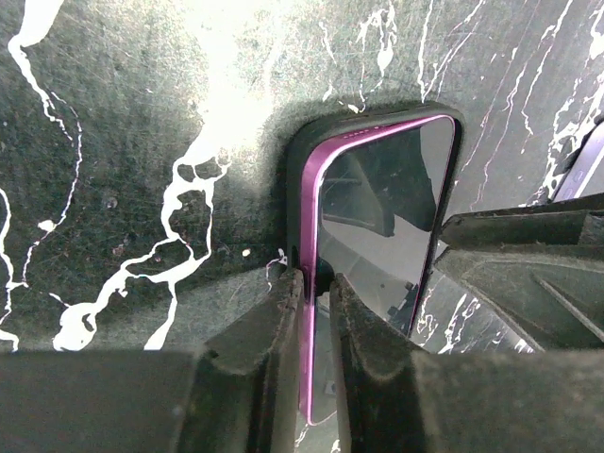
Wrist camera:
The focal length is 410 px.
[request] How far does the camera sit from the surface at <139, 306> (inches)? Format: JSON
[reply] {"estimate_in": 5.4}
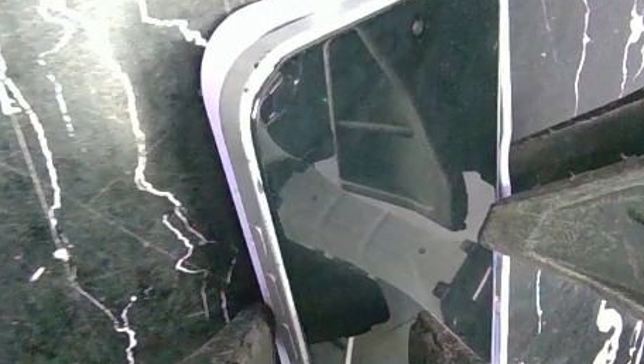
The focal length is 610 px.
[request] How far does the camera sit from the surface at <221, 230> (inches)? Format: JSON
[reply] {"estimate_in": 5.3}
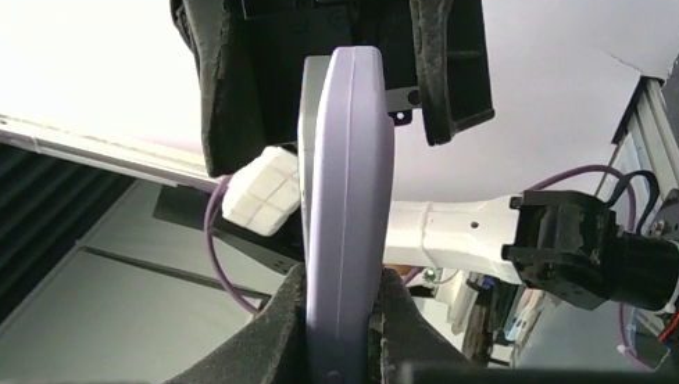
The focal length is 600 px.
[request] How far does the camera sit from the surface at <267, 233> (inches)? Format: JSON
[reply] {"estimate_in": 22.1}
